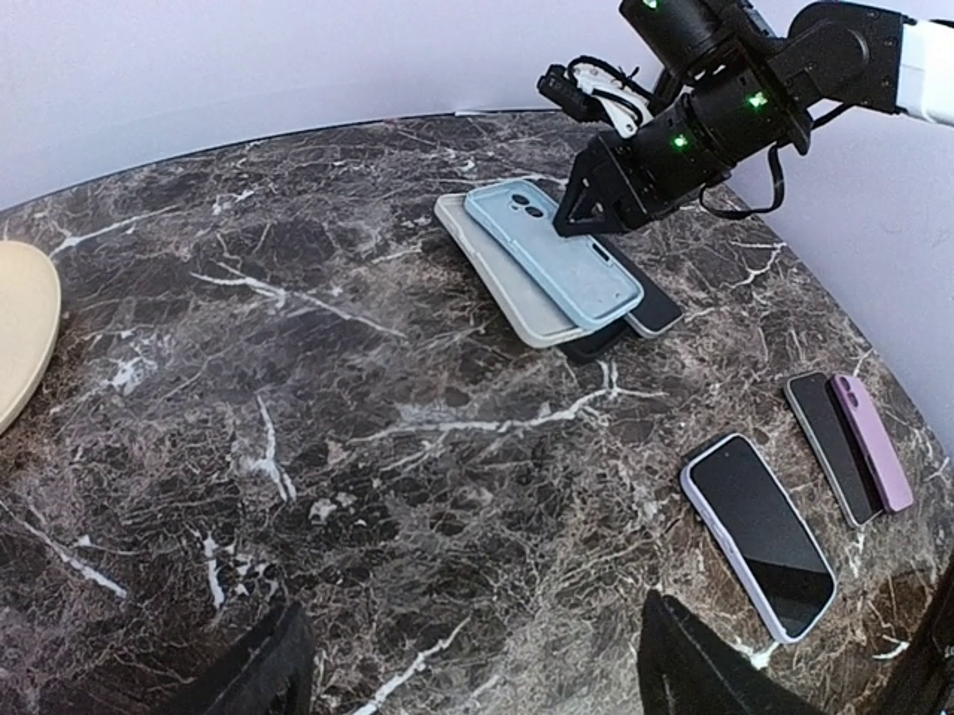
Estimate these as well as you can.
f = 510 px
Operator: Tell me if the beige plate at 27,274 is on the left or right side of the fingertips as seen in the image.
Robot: left
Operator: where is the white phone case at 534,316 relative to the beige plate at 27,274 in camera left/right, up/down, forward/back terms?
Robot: 377 mm right / 34 mm down / 63 mm forward
